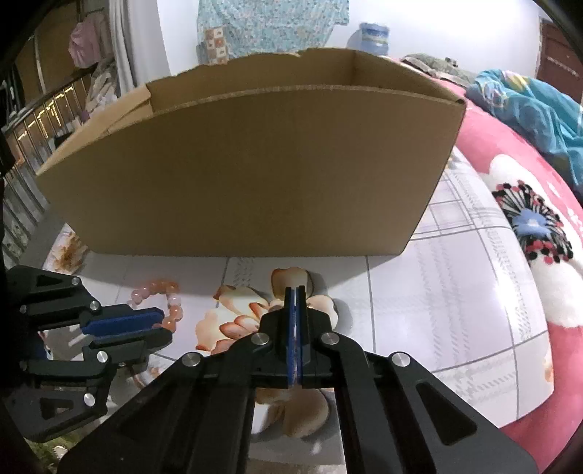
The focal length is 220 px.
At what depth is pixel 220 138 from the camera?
78 millimetres

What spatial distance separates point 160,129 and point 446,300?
0.601 feet

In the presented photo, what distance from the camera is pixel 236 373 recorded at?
2.38 inches

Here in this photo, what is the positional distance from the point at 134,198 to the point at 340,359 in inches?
5.22

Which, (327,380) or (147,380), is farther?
(147,380)

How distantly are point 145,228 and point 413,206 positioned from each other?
169 millimetres

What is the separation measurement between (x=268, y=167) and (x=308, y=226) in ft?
0.15

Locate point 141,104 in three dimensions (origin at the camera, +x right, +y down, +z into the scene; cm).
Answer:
(-21.6, -18.7, 21.0)

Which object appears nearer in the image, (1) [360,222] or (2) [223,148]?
(2) [223,148]

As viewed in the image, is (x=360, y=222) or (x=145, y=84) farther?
(x=145, y=84)

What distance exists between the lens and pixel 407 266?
0.468 ft

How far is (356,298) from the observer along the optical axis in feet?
0.44

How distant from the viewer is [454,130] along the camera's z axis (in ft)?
0.23

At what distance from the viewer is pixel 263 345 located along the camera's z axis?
75mm

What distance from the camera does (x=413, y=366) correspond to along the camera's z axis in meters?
0.06

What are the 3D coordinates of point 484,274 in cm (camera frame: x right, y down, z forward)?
(13.6, 2.5, 11.9)

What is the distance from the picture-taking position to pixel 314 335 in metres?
0.08

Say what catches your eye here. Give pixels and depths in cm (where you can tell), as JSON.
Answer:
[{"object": "blue blanket", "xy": [539, 109]}, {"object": "bracelet", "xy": [164, 295]}, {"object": "box", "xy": [247, 171], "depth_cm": 9.3}, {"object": "pink flowered cover", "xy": [528, 226]}, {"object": "water jug", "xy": [373, 38]}]
